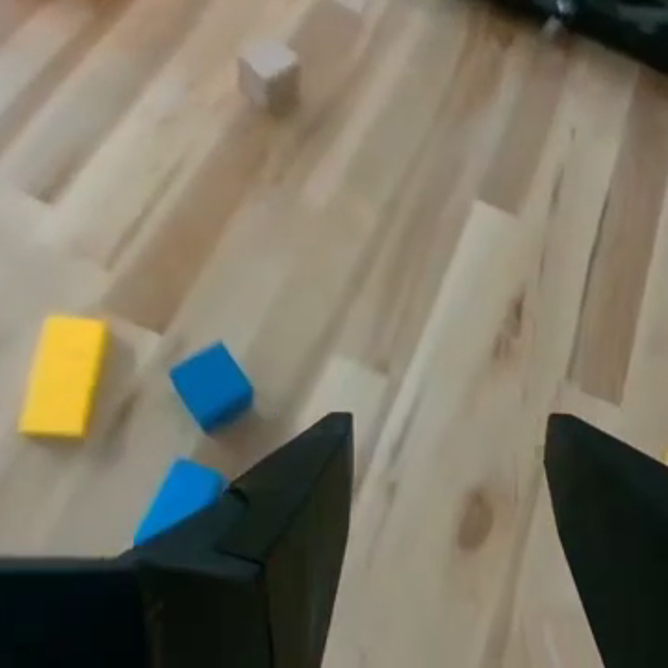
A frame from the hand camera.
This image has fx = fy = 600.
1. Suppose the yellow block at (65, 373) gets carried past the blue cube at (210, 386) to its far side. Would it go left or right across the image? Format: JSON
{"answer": "right"}
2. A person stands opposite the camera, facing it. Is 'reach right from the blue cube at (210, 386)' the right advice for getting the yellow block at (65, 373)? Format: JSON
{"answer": "yes"}
